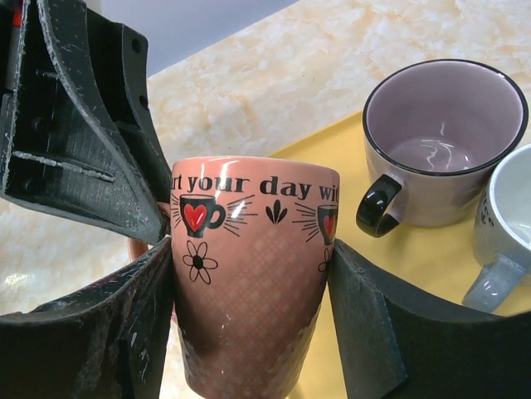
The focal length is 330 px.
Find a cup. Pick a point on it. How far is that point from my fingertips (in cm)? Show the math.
Where the fingertips would meet: pixel (257, 246), depth ≈ 14.9 cm
Cup: pixel (443, 120), depth ≈ 23.9 cm
Ahead = object depth − fingertip depth = 23.9 − 14.9 = 9.0 cm
Right of the fingertips ≈ 13.5 cm
Down from the fingertips ≈ -8.1 cm
Straight-line distance = √(ahead² + right² + down²) = √(9.0² + 13.5² + (-8.1)²) = 18.1 cm
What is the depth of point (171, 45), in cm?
49.0
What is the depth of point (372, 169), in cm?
22.1
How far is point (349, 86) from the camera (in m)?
0.340
